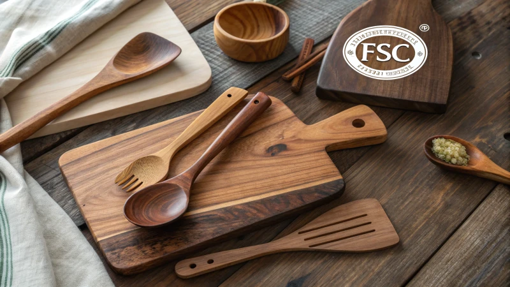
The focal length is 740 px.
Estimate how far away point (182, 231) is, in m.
0.931
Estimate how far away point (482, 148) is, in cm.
105.7
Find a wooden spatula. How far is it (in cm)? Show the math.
Pixel: (311, 236)
Opposite edges: (175, 269), (389, 221)
Size in the image = sqrt((389 - 175)^2 + (269 - 221)^2) = 219 px
Physical size: about 28.0 cm
Depth = focal length * physical size / size in the image = 740 * 28.0 / 219 = 94.6 cm
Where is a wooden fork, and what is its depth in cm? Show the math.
Pixel: (162, 157)
Opposite edges: (123, 189), (243, 89)
Size in the image = sqrt((243 - 123)^2 + (189 - 89)^2) = 156 px
Physical size: about 20.9 cm
Depth = focal length * physical size / size in the image = 740 * 20.9 / 156 = 99.1 cm
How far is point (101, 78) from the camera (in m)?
1.094
